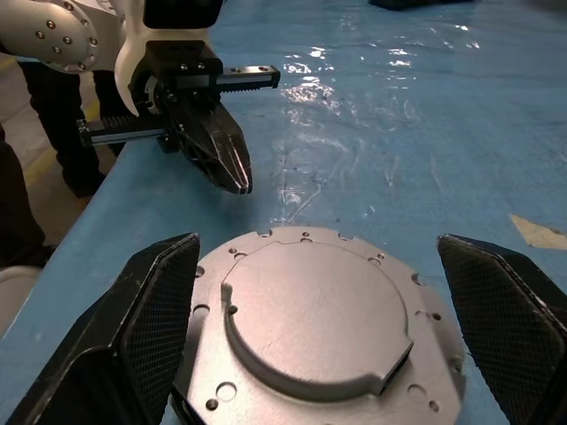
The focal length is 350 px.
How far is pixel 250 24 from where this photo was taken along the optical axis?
0.464 metres

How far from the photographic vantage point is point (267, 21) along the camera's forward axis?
47.3cm

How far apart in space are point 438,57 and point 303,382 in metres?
0.402

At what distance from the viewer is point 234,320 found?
0.288ft

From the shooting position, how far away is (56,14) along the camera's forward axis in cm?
22.4

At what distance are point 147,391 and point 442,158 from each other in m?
0.240

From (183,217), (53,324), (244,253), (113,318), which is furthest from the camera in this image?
(183,217)

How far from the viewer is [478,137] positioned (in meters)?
0.264

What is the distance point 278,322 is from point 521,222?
178 millimetres

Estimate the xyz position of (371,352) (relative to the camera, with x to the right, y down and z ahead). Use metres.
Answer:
(0.022, 0.033, 0.084)

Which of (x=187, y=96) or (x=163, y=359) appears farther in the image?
(x=187, y=96)

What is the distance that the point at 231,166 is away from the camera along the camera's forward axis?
16.7 cm

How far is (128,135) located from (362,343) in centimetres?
17.3

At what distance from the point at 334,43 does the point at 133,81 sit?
0.948 ft

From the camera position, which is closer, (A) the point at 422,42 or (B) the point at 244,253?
(B) the point at 244,253

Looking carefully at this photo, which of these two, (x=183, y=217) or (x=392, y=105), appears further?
(x=392, y=105)

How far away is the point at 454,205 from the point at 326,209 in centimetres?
7.7

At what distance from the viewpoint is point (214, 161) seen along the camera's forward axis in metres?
0.169

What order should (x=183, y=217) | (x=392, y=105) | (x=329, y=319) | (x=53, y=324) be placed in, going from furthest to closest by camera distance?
(x=392, y=105) > (x=183, y=217) > (x=53, y=324) > (x=329, y=319)

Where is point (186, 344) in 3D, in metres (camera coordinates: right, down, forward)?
(-0.023, 0.033, 0.088)

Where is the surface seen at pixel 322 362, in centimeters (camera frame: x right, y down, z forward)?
(1.0, 3.4, 8.1)

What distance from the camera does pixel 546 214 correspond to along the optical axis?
0.203 m

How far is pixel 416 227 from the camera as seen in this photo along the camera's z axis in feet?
0.651
